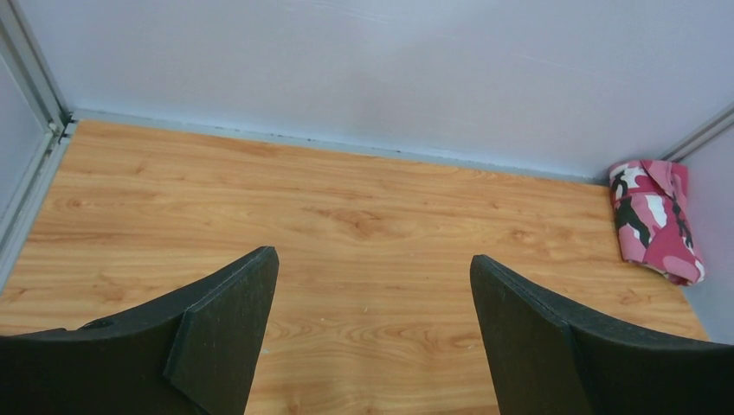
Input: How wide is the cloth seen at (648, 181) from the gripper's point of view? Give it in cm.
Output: 15.3 cm
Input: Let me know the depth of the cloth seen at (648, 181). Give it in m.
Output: 0.799 m
